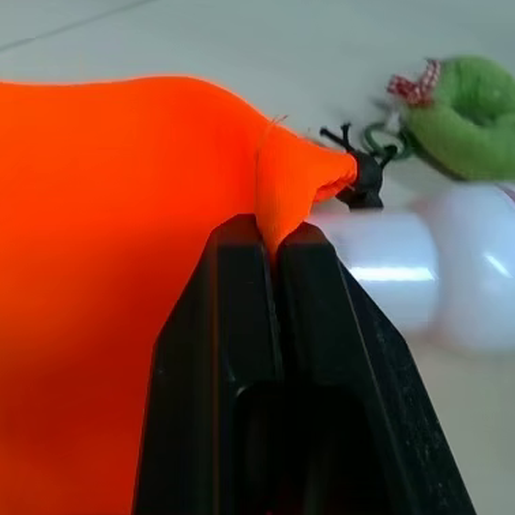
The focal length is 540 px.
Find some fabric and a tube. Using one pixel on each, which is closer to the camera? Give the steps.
Fabric: at (299, 184), depth: about 9.9 cm
Tube: at (510, 278), depth: about 12.8 cm
Depths: 9.9 < 12.8
Closer to the camera: fabric
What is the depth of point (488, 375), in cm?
15.3
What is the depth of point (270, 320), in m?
0.066
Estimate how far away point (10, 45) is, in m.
0.270
